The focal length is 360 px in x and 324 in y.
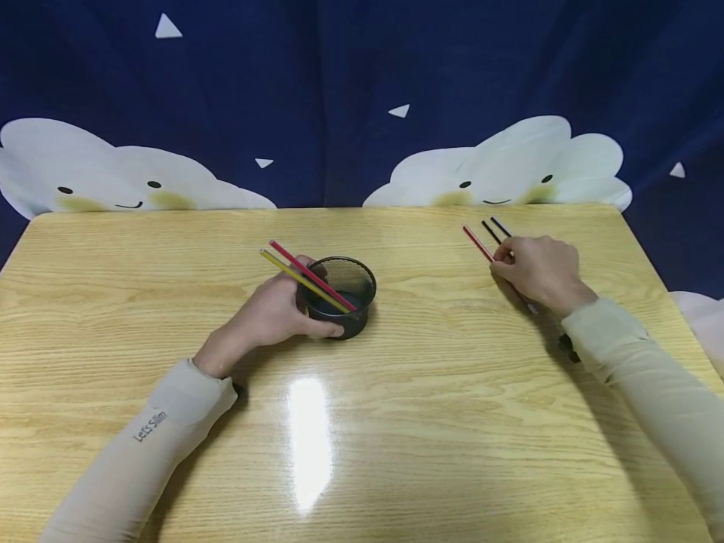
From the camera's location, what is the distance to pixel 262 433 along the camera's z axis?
417mm

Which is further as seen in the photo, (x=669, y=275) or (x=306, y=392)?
(x=669, y=275)

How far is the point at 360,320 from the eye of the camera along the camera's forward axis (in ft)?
1.62

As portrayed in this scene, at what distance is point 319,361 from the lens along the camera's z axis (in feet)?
1.53

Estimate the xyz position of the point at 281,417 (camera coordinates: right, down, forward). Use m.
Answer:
(-0.097, 0.195, 0.428)

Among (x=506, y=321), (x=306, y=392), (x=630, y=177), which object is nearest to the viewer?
(x=306, y=392)

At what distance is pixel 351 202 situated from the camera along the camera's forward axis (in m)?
0.60

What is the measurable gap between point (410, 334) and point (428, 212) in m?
0.24

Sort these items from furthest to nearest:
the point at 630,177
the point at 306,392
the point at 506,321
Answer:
the point at 630,177 > the point at 506,321 > the point at 306,392

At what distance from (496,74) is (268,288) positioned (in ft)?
1.18

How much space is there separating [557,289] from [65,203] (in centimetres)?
73.7

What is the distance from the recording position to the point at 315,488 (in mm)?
393

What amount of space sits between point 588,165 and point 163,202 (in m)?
0.67

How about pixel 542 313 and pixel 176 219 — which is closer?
pixel 542 313

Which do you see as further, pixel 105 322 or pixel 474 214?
pixel 474 214

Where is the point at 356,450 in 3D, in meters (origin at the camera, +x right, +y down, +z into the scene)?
(-0.006, 0.227, 0.412)

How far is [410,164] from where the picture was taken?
0.53 m

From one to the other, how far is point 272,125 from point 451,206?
337 millimetres

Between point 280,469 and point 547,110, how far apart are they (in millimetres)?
560

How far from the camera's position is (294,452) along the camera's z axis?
0.41m

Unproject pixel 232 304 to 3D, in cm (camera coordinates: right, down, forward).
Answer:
(-18.2, 5.2, 49.8)

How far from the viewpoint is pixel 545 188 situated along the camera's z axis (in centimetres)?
60.7

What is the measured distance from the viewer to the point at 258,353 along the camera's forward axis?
46.8cm
